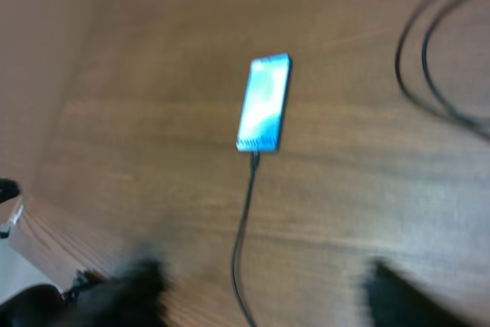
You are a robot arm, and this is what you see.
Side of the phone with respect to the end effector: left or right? left
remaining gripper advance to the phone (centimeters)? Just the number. 36.4
